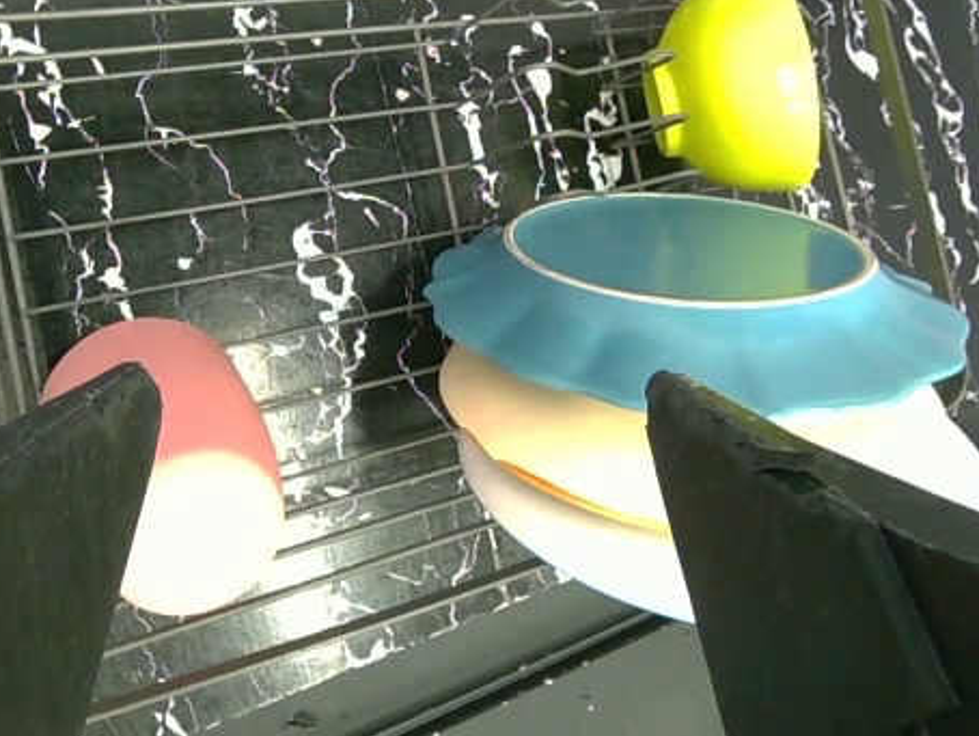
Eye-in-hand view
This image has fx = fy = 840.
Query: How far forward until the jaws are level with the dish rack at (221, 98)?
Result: around 23.2 centimetres
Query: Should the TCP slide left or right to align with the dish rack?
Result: left
